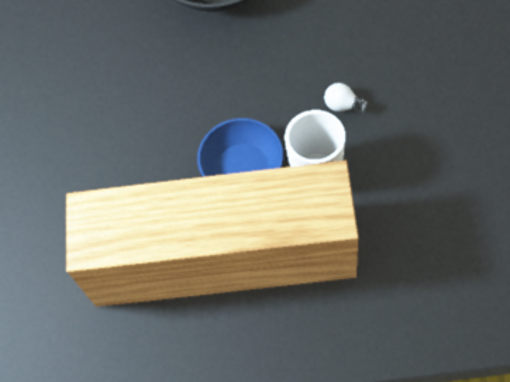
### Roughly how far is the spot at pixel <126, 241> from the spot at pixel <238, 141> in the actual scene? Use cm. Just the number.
18.3

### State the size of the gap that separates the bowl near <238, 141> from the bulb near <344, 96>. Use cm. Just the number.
6.4

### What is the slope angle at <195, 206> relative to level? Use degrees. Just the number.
0

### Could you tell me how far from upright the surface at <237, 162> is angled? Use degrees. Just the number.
90

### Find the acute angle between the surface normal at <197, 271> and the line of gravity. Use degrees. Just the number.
90

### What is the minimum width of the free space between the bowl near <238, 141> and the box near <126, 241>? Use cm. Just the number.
1.1

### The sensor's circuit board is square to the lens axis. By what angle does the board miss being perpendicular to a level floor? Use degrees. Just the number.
64

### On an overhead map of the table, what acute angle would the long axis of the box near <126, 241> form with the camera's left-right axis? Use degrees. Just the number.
5

